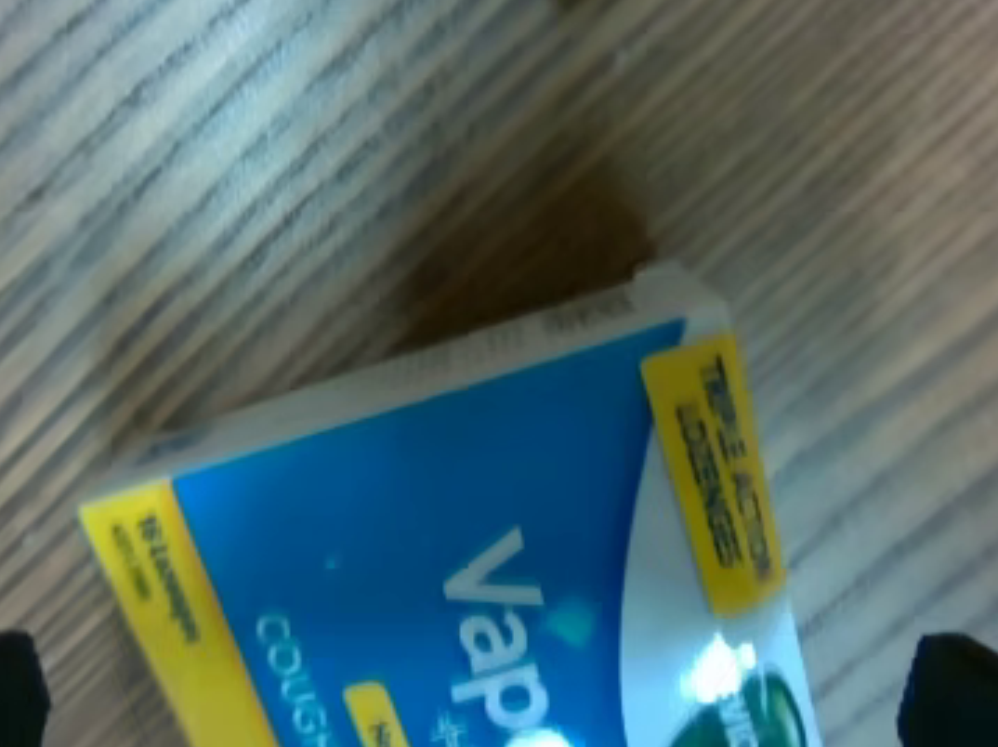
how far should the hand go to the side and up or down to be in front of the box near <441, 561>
0.2 centimeters left, then 0.3 centimeters up.
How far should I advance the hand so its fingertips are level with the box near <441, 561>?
Approximately 1.6 centimeters.
